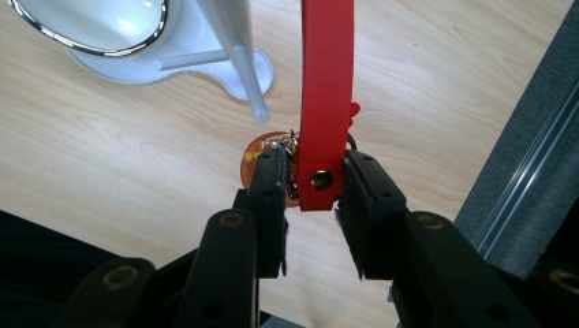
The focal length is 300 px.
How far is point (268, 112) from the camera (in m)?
0.354
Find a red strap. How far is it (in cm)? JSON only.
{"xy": [327, 15], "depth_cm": 8.3}
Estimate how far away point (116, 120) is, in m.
0.344
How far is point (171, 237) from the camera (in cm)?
36.7
